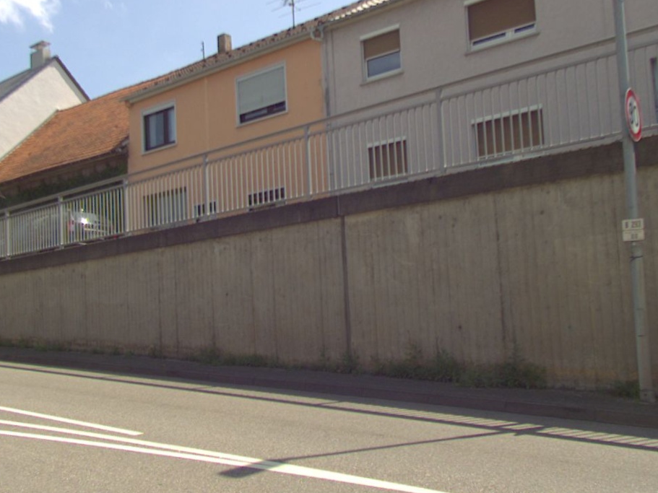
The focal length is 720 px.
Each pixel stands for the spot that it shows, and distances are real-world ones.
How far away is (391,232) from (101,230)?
7.17m

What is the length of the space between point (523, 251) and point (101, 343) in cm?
930

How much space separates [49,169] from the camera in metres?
27.9

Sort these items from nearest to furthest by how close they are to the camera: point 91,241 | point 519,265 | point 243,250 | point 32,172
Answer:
point 519,265 < point 243,250 < point 91,241 < point 32,172

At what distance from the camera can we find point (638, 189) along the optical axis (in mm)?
8662

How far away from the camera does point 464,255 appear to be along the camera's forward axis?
33.4 ft

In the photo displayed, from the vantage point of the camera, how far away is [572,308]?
9291mm

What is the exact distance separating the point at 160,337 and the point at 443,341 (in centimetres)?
604

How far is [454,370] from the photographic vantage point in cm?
1009

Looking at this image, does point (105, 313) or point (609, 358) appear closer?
point (609, 358)

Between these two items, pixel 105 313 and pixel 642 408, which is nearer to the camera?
pixel 642 408

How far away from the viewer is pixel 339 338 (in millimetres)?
11343

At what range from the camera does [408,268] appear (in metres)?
10.7

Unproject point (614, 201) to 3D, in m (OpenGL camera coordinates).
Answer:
(3.42, 0.51, -9.08)

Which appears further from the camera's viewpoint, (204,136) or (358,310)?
(204,136)

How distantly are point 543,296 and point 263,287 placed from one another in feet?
15.7

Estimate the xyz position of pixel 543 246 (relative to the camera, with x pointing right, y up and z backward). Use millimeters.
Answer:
(2724, -10, -9533)

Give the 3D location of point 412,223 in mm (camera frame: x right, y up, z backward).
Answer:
(1192, 318, -10662)

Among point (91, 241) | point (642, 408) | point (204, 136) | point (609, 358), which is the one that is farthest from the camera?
point (204, 136)

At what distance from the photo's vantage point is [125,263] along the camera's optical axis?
48.0ft

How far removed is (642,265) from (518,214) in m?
1.76

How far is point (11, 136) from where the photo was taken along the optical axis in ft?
113

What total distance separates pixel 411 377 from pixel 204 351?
434 cm
